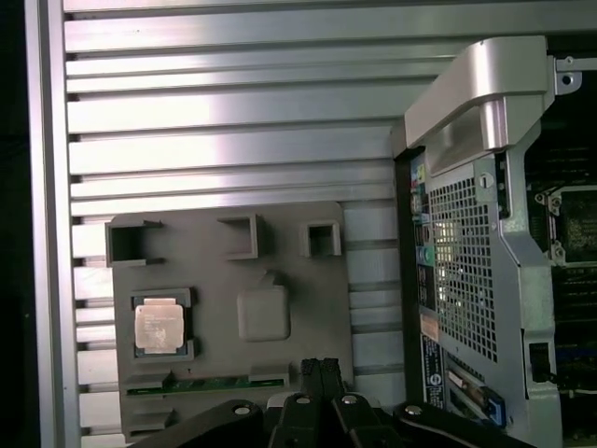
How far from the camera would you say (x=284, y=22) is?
0.359m

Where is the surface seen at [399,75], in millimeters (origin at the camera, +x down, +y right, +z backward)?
(-150, 100, -359)

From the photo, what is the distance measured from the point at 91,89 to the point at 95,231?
139 mm

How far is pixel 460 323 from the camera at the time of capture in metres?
0.257

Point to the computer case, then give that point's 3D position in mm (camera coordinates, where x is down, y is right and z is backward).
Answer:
(467,233), at (3, 111, -239)

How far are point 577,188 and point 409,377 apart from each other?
23.4 centimetres

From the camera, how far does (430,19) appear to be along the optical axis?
361 mm

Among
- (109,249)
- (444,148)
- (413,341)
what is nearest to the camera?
(444,148)

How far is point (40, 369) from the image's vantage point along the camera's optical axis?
13.55 inches

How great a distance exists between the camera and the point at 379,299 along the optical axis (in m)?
0.353

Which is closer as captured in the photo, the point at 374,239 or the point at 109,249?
the point at 109,249

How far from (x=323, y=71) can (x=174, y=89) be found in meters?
0.145

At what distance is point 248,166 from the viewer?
1.164 ft

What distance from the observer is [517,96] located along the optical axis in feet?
0.625

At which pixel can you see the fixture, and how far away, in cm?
[280, 251], 34.8 cm

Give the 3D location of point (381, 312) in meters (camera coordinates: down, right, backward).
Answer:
(0.079, 0.081, -0.353)

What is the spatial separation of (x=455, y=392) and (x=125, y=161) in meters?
0.364

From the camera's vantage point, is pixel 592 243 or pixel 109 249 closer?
pixel 109 249

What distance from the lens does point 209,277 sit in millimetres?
344
